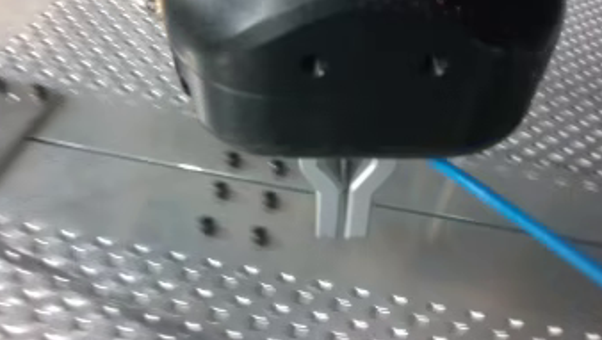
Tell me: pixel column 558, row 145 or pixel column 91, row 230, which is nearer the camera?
pixel column 91, row 230

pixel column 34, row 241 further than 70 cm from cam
no

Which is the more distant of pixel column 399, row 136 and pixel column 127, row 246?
pixel column 127, row 246

